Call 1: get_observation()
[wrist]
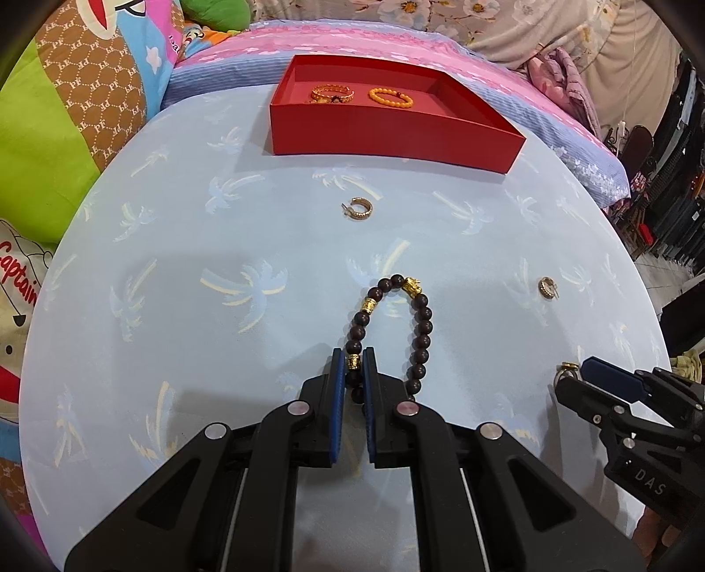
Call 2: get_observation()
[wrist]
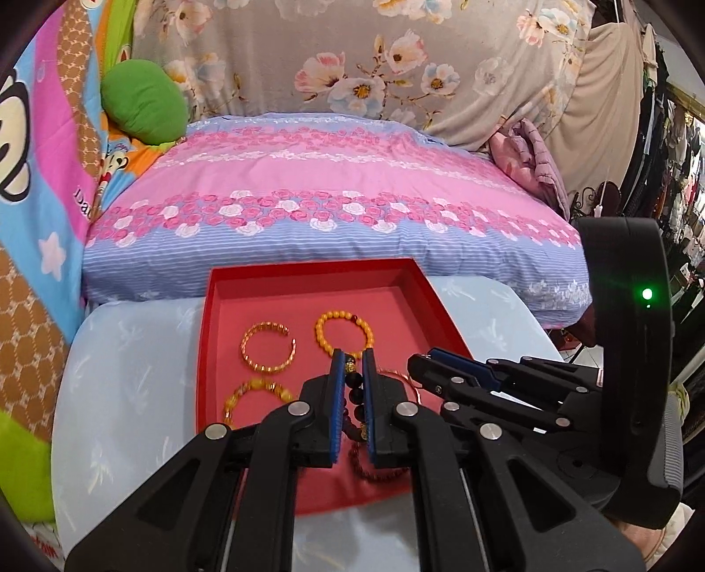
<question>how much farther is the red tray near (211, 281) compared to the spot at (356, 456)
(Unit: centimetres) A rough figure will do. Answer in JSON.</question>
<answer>{"answer_cm": 6}</answer>
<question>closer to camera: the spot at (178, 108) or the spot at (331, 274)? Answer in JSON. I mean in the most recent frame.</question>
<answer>{"answer": "spot at (331, 274)"}</answer>
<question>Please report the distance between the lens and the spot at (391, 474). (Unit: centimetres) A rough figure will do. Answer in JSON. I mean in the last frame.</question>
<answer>{"answer_cm": 19}</answer>
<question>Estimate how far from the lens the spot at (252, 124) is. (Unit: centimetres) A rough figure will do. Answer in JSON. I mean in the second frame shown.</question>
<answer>{"answer_cm": 75}</answer>
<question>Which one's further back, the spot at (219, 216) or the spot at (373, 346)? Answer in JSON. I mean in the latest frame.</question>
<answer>{"answer": "spot at (219, 216)"}</answer>
